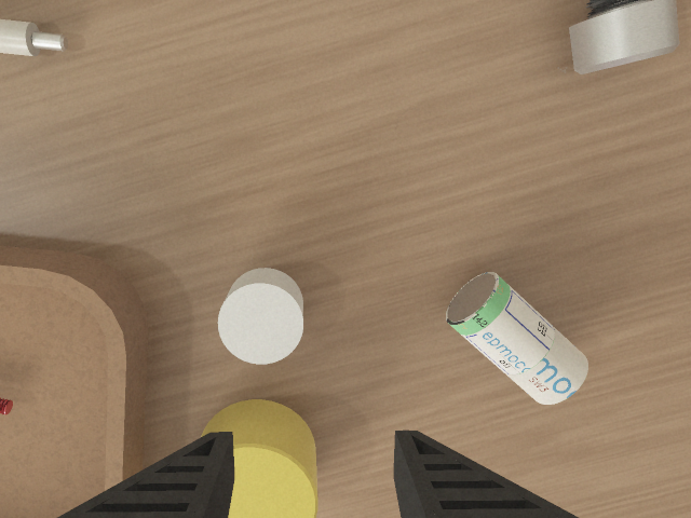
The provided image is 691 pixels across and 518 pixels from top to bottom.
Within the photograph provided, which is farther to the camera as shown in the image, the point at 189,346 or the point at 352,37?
the point at 189,346

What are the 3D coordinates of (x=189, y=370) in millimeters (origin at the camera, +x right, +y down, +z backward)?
(-65, 46, -213)

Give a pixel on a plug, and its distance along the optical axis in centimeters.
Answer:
(13, 37), 17.1 centimeters

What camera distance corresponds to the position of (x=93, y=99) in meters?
0.187

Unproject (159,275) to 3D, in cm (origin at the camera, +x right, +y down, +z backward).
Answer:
(-7.4, 0.7, -20.3)

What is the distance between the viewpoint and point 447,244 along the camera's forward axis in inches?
8.27

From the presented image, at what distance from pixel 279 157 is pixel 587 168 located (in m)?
0.119

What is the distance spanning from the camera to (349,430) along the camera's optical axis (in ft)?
0.737

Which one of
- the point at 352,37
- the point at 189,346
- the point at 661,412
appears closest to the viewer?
the point at 352,37

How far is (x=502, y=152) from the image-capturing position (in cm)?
20.4

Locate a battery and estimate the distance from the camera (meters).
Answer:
[517, 339], 0.193 meters

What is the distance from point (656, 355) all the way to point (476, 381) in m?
0.076

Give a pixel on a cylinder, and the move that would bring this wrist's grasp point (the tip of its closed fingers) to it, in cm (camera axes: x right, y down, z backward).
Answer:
(261, 316), offset (-2.4, -1.8, -8.2)

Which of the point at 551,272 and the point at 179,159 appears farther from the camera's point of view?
the point at 551,272

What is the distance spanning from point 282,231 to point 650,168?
14.5cm

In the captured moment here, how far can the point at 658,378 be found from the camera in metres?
0.230

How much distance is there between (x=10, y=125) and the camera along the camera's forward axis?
0.187m

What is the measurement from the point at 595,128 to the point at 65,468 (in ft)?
0.833

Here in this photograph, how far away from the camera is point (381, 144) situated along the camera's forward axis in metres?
0.199

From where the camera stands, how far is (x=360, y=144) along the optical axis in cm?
19.9
